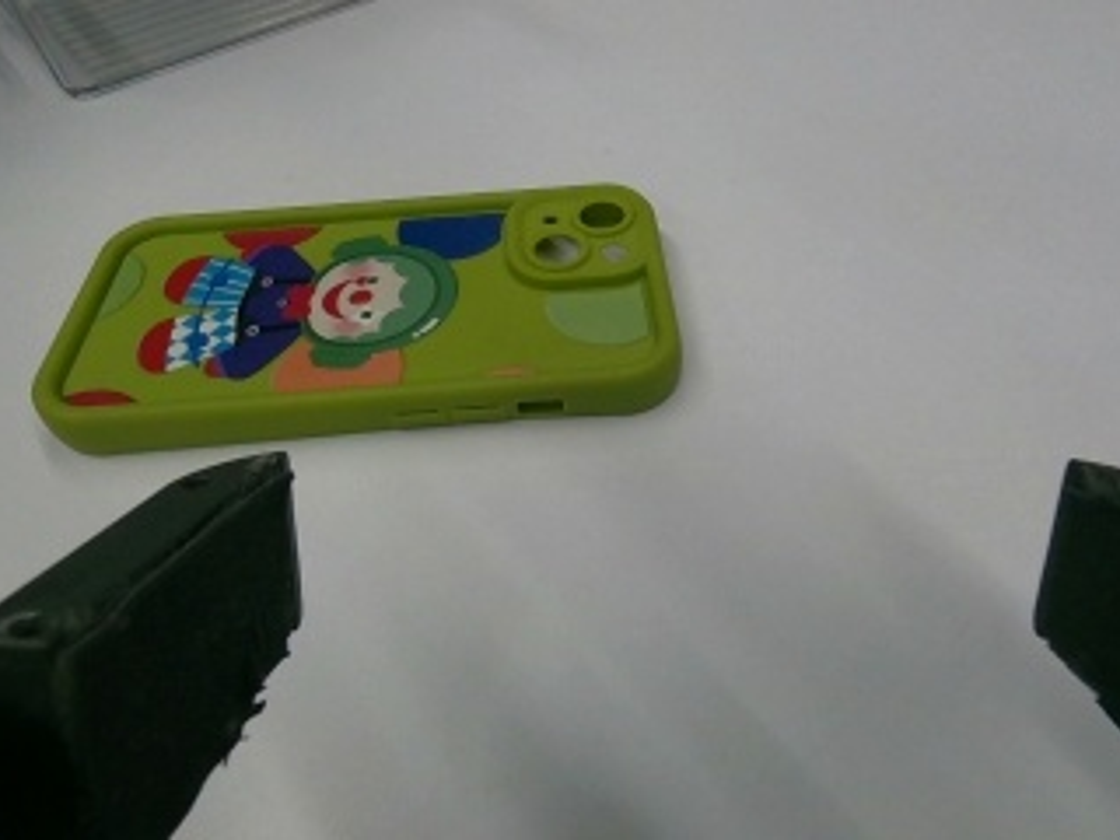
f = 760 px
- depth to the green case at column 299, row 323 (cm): 18.9
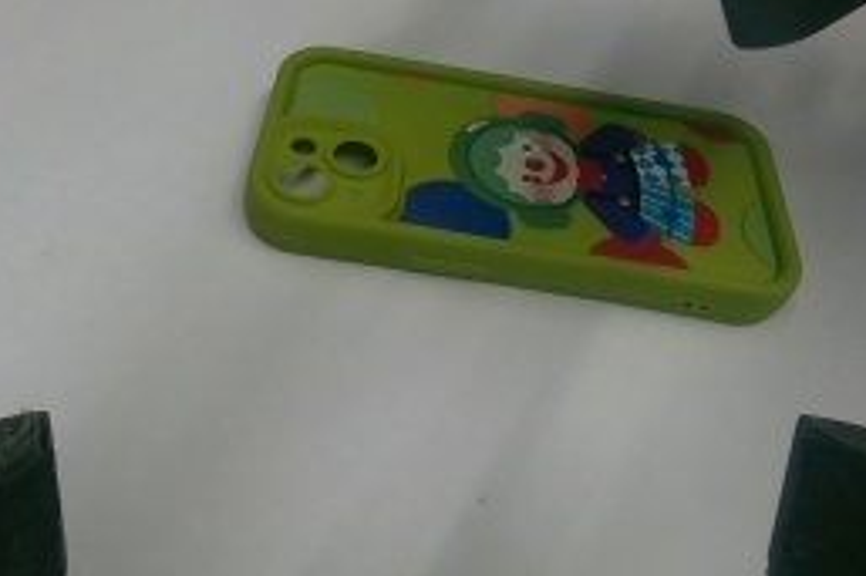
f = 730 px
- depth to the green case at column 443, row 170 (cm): 20.3
